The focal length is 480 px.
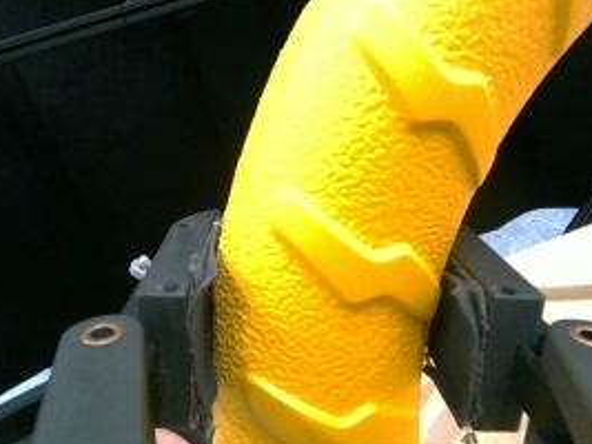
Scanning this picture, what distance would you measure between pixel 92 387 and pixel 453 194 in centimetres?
5.9

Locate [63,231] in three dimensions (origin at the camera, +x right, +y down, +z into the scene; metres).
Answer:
(-0.558, 0.024, 1.130)

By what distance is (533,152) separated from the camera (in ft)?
4.456

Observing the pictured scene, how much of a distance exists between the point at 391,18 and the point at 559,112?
4.834ft

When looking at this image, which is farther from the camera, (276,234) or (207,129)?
(207,129)

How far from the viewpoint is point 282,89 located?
0.077m

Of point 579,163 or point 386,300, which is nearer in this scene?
point 386,300

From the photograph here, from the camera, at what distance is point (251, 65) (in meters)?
1.133

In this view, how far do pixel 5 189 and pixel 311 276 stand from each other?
3.893ft

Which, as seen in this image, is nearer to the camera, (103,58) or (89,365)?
(89,365)

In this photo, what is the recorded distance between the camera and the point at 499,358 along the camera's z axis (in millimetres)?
76

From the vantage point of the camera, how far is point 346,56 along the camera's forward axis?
70 mm

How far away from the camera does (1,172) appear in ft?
3.429

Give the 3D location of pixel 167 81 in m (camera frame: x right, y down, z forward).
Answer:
(-0.292, -0.320, 1.083)

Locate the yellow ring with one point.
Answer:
(362,214)

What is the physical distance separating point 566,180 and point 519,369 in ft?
5.047

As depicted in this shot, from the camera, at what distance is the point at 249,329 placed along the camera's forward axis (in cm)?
8.0

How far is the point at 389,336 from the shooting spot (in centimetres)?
8.0
